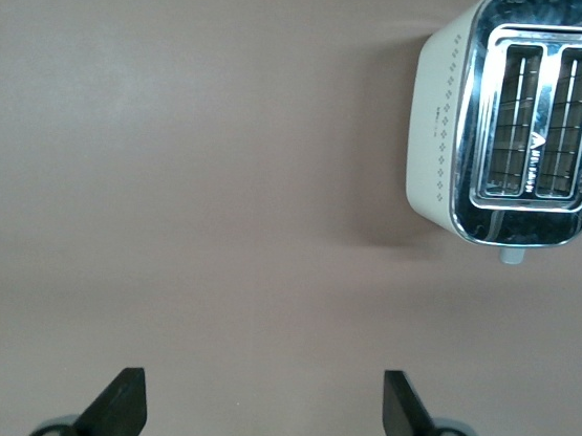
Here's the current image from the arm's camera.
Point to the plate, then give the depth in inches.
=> I'd need a view that shows the plate, and this one doesn't.
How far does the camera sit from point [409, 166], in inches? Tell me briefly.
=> Relative to the camera, point [409, 166] sits at a depth of 21.2 inches.
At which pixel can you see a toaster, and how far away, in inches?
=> [518, 113], 15.7 inches
